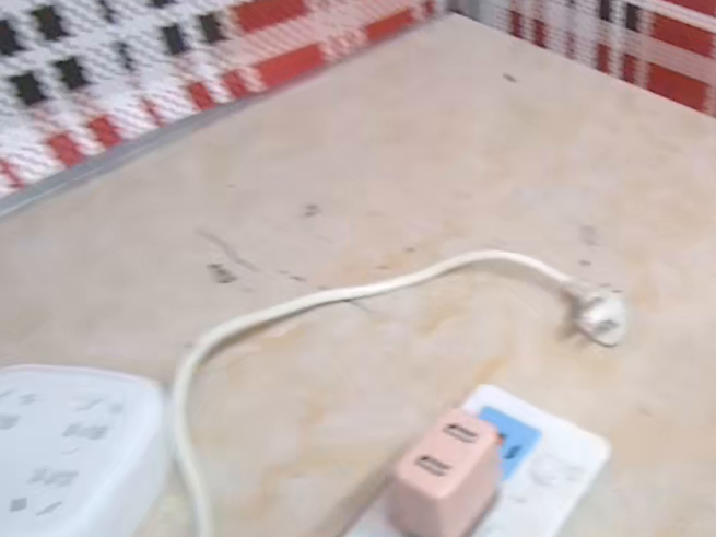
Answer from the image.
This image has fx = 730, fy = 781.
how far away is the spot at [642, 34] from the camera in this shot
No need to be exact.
Estimated at 0.70 m.
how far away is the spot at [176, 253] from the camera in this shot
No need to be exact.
Estimated at 0.55 m.
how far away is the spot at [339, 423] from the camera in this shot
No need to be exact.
Estimated at 0.41 m.
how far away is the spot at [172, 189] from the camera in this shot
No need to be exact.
Estimated at 0.61 m.
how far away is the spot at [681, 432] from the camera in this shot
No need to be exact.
Estimated at 0.36 m.
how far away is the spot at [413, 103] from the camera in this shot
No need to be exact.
Estimated at 0.66 m.
